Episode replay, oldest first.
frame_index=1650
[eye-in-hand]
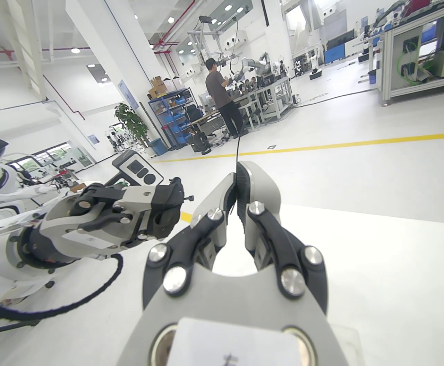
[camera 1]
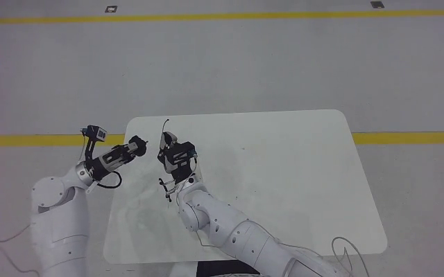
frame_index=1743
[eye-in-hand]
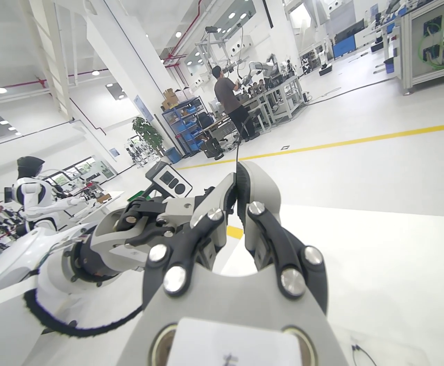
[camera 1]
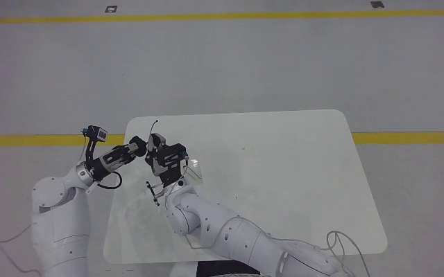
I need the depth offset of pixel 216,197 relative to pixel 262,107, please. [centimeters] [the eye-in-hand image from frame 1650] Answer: -375 cm
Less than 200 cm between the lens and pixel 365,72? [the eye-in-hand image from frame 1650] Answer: No
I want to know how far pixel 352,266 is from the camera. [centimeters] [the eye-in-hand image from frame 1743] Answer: 28 cm
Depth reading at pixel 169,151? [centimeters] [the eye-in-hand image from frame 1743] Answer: 515 cm
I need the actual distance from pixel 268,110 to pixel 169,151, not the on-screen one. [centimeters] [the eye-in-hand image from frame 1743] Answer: 339 cm
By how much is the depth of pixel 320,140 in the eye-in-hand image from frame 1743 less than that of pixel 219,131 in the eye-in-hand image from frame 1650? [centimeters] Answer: 217 cm
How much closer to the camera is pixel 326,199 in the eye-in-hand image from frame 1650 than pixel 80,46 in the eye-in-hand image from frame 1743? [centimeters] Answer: 299 cm
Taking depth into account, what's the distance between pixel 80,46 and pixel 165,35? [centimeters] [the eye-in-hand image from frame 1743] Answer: 257 cm
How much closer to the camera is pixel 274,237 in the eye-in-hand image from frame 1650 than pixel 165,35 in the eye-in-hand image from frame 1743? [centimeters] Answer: 540 cm
